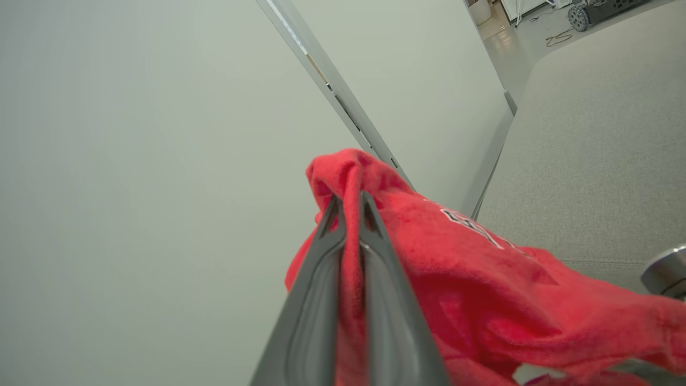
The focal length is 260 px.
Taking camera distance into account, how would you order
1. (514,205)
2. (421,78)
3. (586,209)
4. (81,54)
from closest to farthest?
(81,54) < (586,209) < (514,205) < (421,78)

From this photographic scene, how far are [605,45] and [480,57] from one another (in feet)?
1.544

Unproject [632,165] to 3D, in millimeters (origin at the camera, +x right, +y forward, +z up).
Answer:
(504, 431, 30)

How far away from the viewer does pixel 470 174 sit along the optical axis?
40.67 inches

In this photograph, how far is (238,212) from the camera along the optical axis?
1.630ft

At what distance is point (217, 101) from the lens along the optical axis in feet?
1.599

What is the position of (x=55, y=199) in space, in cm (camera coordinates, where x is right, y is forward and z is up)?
(-40.2, 33.8, -2.4)

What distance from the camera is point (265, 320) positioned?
0.508 meters

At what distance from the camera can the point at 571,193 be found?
47.4 cm

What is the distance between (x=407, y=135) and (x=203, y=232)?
0.636 m

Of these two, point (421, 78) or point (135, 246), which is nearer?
point (135, 246)

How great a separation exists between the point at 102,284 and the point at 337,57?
2.192 feet

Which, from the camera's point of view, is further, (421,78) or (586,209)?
(421,78)

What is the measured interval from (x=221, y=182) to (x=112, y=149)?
6.58 inches

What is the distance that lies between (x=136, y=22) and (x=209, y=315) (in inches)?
20.34

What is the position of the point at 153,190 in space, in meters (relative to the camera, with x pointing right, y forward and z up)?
(-0.310, 0.414, -0.012)

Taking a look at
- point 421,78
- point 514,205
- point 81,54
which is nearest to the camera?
point 81,54

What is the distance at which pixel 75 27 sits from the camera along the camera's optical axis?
1.190 feet

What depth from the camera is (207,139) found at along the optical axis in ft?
1.546

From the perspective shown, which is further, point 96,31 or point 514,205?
point 514,205

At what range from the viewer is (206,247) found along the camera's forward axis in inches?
17.98

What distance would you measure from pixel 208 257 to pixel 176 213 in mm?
95

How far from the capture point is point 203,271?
0.451 meters
